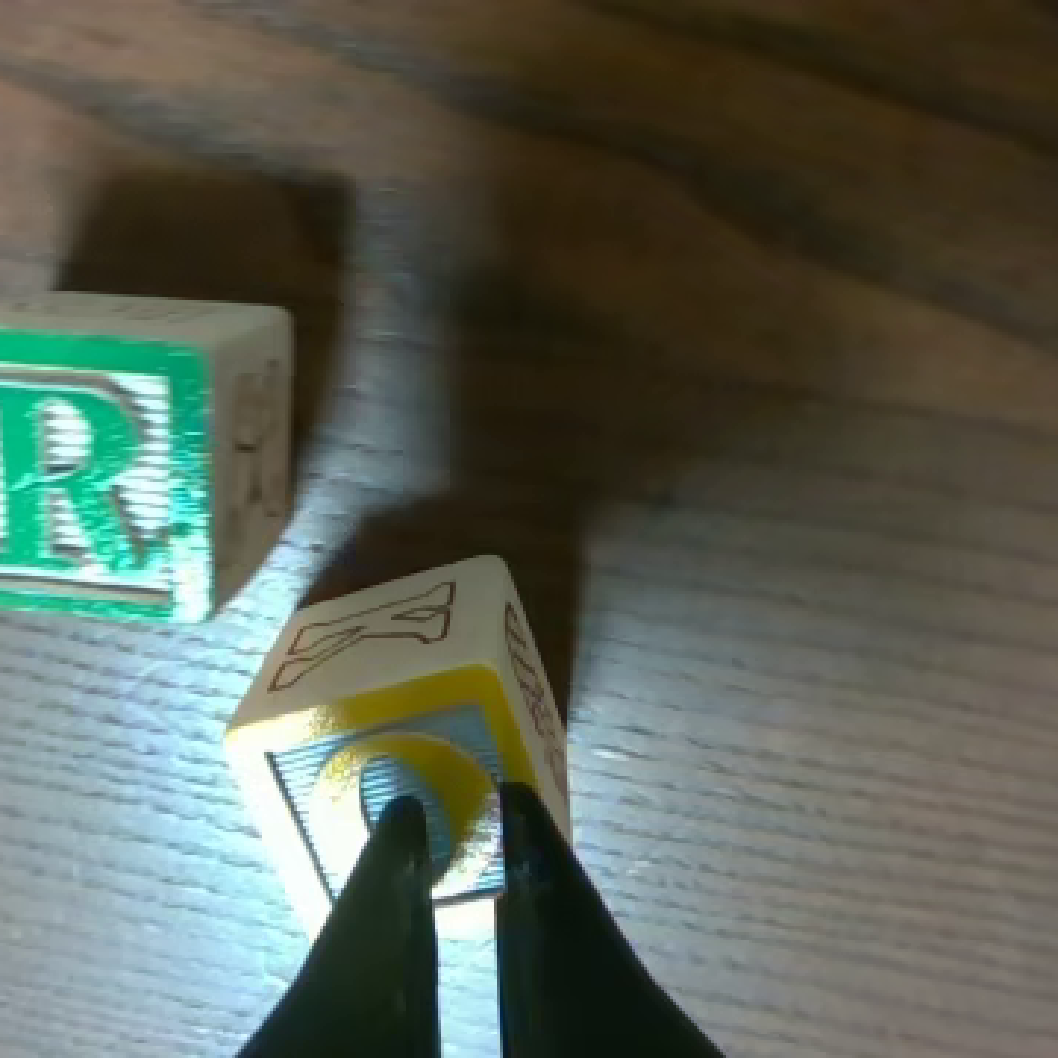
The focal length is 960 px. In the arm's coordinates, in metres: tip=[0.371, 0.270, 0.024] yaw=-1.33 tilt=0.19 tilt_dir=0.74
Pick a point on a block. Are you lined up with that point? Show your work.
Block: pixel (92, 401)
Spot straight below the gripper: (440, 861)
Gap right in the image ≈ -0.032 m
Gap up in the image ≈ 0.047 m
Image right, in the arm's axes = (cos(yaw), sin(yaw)) = (cos(-1.33), sin(-1.33)) = (0.238, -0.971)
Image up, in the arm's axes = (-sin(yaw), cos(yaw)) = (0.971, 0.238)
Move = gap right * image right + gap up * image up = -0.032 * (0.238, -0.971) + 0.047 * (0.971, 0.238) = (0.038, 0.042) m
New position = tip + move = (0.371, 0.270) + (0.038, 0.042) = (0.409, 0.312) m
Length of the move = sqrt(0.038^2 + 0.042^2) = 0.057 m
Lined up (within 0.02 m)? 0.057 >= 0.02, so no
